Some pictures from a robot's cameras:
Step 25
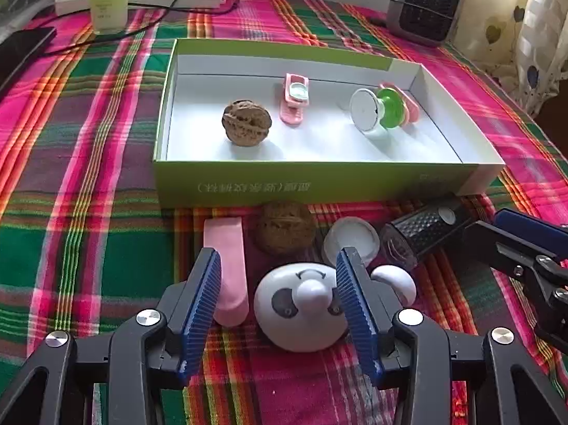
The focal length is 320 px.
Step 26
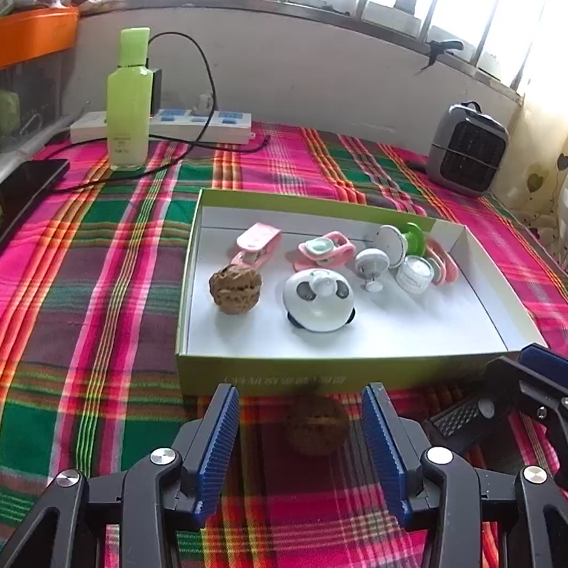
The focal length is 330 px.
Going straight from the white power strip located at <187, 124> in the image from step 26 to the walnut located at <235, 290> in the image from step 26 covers 303mm.
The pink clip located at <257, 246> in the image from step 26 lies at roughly 208mm from the camera.
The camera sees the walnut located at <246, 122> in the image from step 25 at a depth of 195mm.
